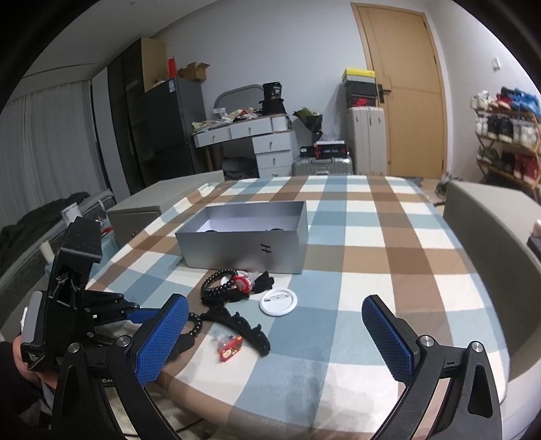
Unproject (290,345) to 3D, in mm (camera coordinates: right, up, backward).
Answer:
(13, -103, -176)

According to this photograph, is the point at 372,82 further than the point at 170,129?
No

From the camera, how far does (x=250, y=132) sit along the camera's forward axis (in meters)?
1.67

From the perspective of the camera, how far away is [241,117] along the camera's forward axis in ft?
5.63

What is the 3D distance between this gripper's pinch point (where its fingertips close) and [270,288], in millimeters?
122

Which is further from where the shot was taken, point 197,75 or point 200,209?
point 197,75

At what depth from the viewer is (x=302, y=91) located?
69.54 inches

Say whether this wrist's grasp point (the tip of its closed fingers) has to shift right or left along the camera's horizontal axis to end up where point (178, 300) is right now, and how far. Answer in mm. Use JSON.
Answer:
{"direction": "left", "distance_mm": 51}

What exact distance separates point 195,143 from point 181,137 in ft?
0.57

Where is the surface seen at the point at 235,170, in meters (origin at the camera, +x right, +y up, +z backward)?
(-0.419, 0.669, -2.059)

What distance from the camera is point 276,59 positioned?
5.296ft

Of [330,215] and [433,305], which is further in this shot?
[330,215]

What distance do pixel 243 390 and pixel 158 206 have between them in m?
0.53

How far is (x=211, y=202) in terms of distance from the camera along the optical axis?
59.3 cm

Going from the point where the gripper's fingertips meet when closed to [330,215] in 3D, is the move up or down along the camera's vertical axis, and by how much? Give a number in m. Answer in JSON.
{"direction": "up", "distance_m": 0.075}

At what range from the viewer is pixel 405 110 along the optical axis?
1.59m

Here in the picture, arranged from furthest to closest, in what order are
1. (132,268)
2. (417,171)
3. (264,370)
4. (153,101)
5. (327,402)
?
(417,171), (153,101), (132,268), (264,370), (327,402)

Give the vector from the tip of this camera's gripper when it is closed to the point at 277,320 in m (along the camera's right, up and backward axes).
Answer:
(0.000, -0.052, -0.076)

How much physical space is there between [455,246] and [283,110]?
1.81 meters

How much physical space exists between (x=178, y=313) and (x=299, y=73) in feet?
7.65

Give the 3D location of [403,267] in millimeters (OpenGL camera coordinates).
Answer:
(169, -43, -239)

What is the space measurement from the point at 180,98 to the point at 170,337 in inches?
89.98

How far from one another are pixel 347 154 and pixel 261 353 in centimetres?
152.6

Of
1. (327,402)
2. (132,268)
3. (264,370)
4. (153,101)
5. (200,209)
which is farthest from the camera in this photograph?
(153,101)

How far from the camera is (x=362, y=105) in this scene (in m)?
1.41

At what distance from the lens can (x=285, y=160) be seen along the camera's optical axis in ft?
5.80

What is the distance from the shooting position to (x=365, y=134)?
1.44m
